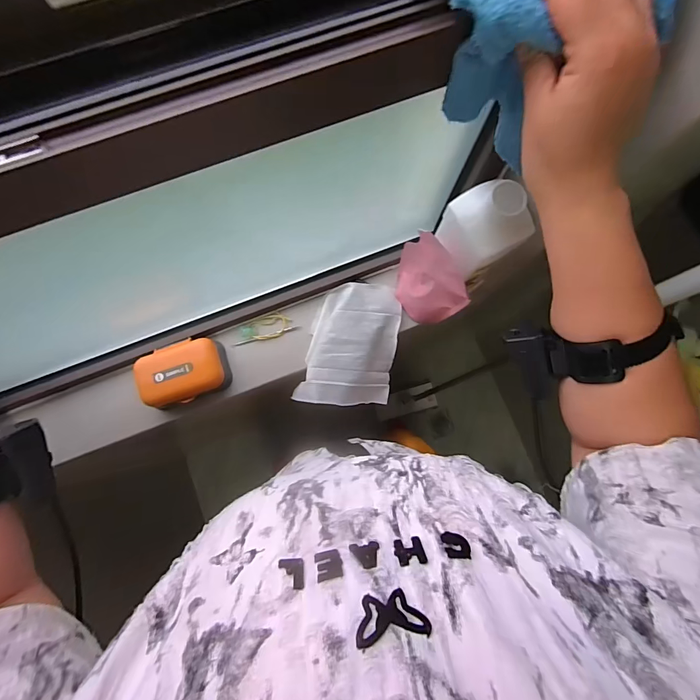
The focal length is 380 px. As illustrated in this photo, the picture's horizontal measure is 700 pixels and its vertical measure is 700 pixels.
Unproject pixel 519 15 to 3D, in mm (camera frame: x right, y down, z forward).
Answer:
(96, -189, 212)

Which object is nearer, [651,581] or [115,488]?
[651,581]

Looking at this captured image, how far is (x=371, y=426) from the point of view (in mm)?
1478

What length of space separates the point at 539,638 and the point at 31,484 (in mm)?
397

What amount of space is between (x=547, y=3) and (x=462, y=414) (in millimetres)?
1401

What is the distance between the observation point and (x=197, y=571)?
10.19 inches

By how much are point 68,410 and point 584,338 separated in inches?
27.25

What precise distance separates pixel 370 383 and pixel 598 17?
0.470 meters

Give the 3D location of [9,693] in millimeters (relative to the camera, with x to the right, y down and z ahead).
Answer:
(-198, 200, 218)

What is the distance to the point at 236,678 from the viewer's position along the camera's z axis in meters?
0.182

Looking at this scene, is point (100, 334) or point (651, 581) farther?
point (100, 334)

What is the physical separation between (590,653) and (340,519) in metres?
0.153

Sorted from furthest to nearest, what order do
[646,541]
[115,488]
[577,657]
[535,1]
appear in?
[115,488] → [646,541] → [535,1] → [577,657]

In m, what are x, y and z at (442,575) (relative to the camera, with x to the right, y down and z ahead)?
(0.055, 0.135, 0.225)

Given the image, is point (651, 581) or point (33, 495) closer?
point (651, 581)

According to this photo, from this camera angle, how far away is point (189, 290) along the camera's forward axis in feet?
2.096

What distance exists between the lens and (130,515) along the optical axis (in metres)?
1.229

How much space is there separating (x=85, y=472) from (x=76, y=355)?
0.703 meters

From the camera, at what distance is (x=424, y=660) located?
183 mm

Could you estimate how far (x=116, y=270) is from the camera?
1.896 feet

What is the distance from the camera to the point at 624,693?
0.174m

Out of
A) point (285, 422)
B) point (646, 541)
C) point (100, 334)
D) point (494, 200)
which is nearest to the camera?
point (646, 541)

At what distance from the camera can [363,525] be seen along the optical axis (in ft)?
0.855
